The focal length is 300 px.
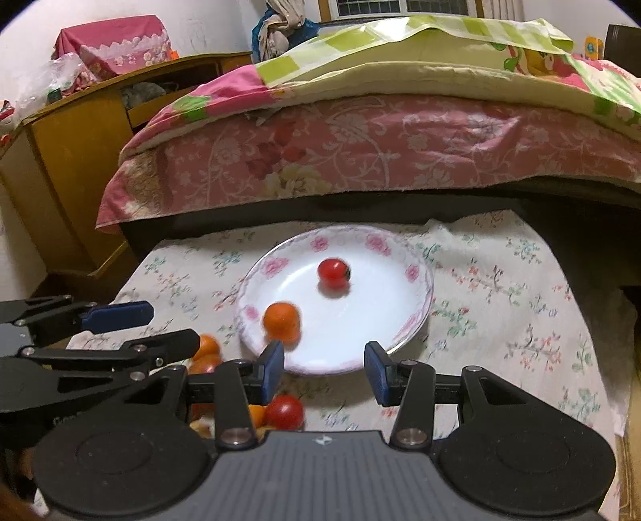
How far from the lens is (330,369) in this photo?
0.206 meters

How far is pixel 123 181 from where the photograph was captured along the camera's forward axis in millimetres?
408

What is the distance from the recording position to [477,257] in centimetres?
29.5

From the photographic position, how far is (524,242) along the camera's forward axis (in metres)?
0.297

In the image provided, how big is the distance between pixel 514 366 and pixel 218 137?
0.430 meters

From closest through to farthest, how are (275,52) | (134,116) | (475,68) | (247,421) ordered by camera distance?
1. (247,421)
2. (475,68)
3. (134,116)
4. (275,52)

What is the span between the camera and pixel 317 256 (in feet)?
1.110

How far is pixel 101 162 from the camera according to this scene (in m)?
0.676

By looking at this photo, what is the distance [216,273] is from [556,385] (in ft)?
1.293

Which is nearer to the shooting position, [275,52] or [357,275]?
[357,275]

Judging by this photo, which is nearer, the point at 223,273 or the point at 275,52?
the point at 223,273

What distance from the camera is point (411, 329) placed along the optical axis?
0.221 metres

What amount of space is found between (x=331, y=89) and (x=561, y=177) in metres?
0.311

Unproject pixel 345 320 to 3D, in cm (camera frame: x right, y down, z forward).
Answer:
(2.2, 3.9, 27.5)

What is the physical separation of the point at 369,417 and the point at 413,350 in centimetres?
7.0

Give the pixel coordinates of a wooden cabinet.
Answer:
[68, 160]

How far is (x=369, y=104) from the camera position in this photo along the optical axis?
311 millimetres

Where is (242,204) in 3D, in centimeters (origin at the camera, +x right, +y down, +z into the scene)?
(-10.8, -10.1, 39.0)
